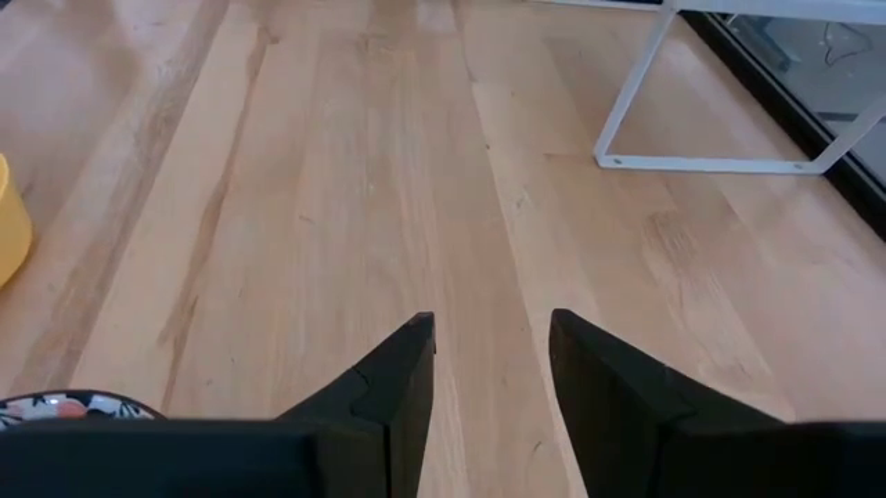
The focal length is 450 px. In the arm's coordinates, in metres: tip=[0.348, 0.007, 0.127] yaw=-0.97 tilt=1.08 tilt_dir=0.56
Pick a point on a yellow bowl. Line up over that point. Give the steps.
Yellow bowl: pixel (17, 233)
Where the gripper would land: (445, 474)
Error right in the image ≈ -0.233 m
Error up in the image ≈ 0.104 m
Image right, in the arm's axes = (cos(yaw), sin(yaw)) = (cos(-0.97), sin(-0.97)) = (0.565, -0.825)
Image up, in the arm's axes = (-sin(yaw), cos(yaw)) = (0.825, 0.565)
Move = error right × image right + error up × image up = -0.233 × (0.565, -0.825) + 0.104 × (0.825, 0.565) = (-0.046, 0.251) m
Goal = tip + move = (0.348, 0.007) + (-0.046, 0.251) = (0.302, 0.258) m
Length of the move = √((-0.046)² + 0.251²) = 0.255 m
Lined up already (within 0.02 m)? 0.255 ≥ 0.02, so no
